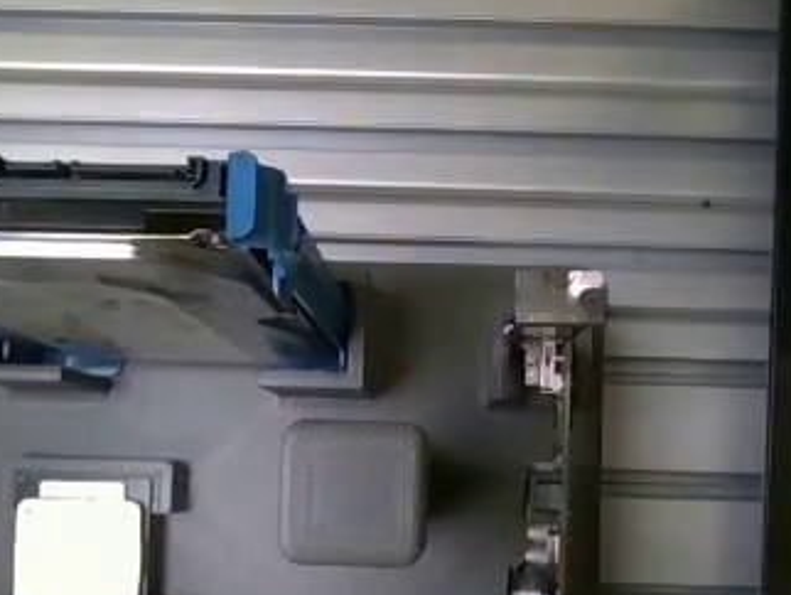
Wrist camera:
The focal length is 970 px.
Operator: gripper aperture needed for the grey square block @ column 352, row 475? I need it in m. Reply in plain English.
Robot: Somewhere near 0.029 m.
